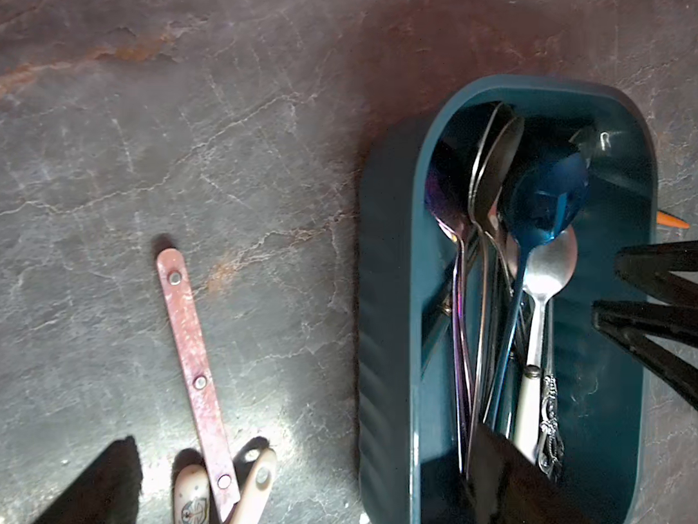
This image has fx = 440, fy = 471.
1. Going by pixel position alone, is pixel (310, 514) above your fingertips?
no
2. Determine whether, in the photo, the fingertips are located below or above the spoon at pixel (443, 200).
below
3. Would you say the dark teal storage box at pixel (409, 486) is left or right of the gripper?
right
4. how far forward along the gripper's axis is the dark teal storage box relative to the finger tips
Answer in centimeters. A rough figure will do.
5
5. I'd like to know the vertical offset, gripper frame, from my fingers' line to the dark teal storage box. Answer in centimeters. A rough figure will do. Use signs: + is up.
-9
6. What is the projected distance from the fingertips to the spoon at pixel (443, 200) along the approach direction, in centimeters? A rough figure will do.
15
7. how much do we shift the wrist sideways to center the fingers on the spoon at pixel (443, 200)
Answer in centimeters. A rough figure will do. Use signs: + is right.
7
